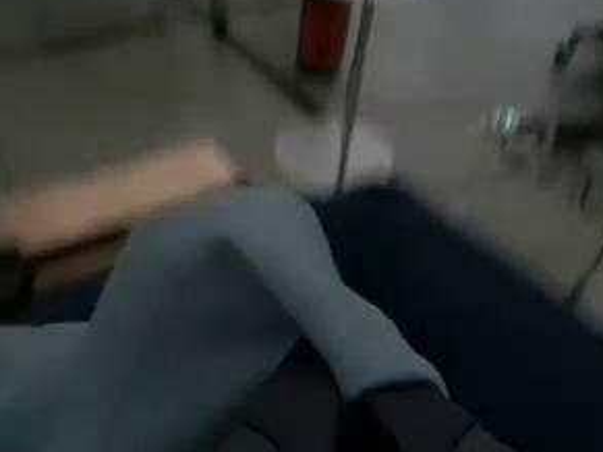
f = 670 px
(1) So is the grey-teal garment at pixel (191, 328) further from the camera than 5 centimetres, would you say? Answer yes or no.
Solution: Yes.
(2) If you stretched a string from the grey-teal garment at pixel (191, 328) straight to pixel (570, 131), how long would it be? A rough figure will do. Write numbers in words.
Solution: Two hundred forty-four centimetres.
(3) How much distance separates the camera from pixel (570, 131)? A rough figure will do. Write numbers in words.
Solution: Two hundred thirty-five centimetres.
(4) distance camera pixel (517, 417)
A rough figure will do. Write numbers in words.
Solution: Forty-one centimetres.
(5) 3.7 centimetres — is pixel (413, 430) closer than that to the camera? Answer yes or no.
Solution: No.
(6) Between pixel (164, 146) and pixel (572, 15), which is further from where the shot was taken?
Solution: Pixel (572, 15).
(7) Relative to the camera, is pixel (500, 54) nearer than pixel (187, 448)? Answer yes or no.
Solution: No.
